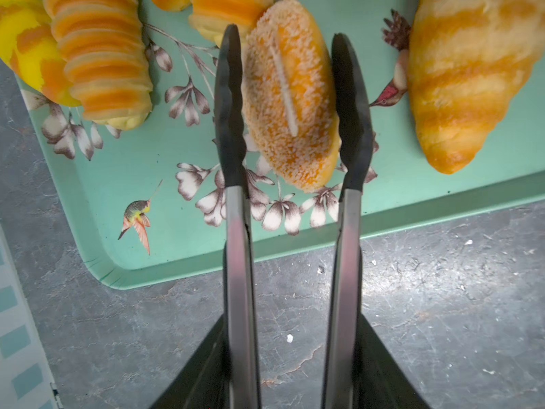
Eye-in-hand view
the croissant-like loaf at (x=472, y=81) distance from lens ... 4.5 inches
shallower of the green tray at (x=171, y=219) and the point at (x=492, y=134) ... the point at (x=492, y=134)
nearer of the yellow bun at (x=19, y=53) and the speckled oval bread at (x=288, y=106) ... the speckled oval bread
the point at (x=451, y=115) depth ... 4.9 inches
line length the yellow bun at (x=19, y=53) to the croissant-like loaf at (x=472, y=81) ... 13.0 inches
